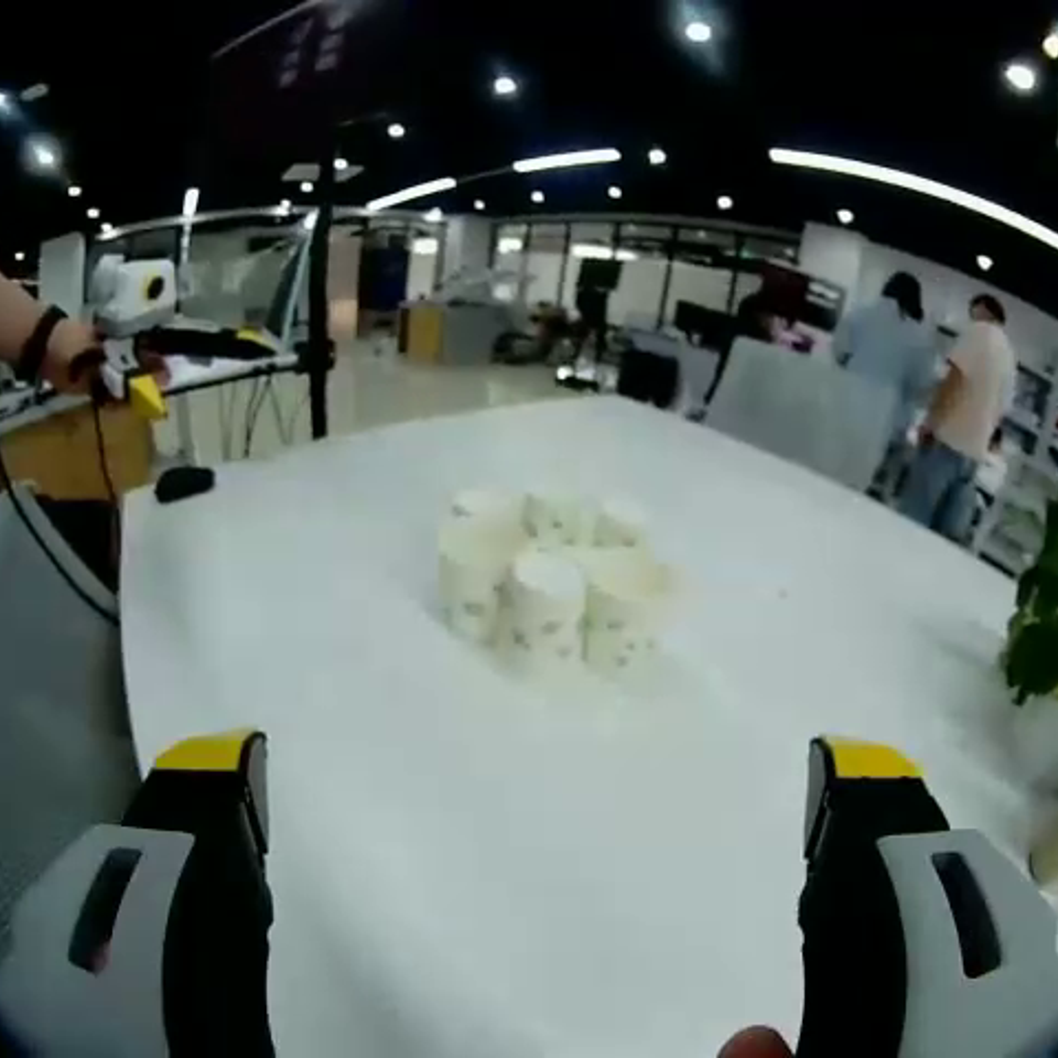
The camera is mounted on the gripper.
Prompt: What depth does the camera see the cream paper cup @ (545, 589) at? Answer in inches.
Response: about 12.4 in

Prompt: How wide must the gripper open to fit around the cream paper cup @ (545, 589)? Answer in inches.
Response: about 2.2 in

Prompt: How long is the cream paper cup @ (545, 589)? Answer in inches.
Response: about 3.6 in

